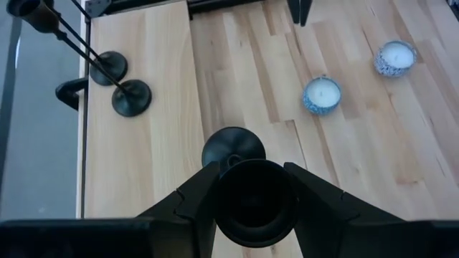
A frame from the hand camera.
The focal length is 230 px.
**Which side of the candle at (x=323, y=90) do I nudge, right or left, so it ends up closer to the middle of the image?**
right

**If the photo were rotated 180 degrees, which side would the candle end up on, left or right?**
left

